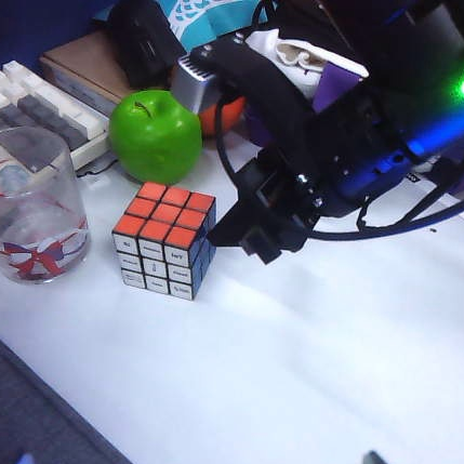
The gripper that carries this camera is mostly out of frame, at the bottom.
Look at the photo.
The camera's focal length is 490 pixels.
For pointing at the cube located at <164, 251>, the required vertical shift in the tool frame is down.
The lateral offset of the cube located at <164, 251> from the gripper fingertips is 0.05 metres left.
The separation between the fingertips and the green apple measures 0.35 metres.
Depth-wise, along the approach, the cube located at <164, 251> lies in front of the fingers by 0.23 metres.
